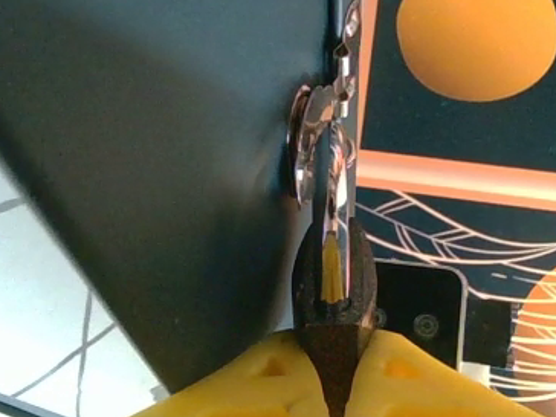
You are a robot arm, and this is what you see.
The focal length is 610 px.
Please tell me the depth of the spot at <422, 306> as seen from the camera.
From the lens, the spot at <422, 306> is about 21 centimetres away.
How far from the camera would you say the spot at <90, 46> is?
Along the camera's viewing axis, the spot at <90, 46> is 6 centimetres out.
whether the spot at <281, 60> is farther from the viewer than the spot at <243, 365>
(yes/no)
Yes
